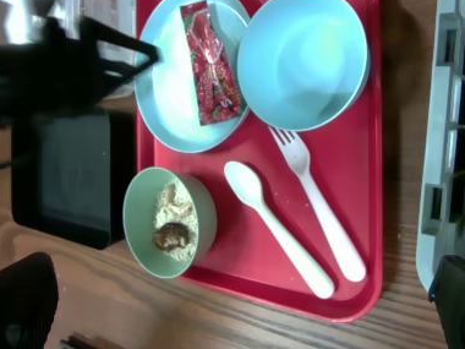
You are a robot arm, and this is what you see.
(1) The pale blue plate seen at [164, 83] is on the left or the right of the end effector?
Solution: left
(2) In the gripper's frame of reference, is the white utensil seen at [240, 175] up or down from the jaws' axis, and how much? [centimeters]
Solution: down by 14 centimeters
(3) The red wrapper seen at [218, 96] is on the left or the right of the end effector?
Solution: left
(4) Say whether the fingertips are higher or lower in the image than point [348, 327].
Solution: higher
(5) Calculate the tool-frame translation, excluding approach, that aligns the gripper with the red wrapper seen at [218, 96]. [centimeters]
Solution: left by 3 centimeters, then down by 7 centimeters
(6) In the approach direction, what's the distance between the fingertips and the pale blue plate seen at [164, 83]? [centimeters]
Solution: 39 centimeters
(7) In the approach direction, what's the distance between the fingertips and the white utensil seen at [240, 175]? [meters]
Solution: 0.28 meters
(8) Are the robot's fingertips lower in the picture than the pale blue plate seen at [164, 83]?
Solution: yes
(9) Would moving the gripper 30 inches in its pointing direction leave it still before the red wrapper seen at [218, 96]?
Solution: no
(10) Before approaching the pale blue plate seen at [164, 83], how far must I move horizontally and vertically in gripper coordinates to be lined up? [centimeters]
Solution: left by 10 centimeters, then down by 8 centimeters
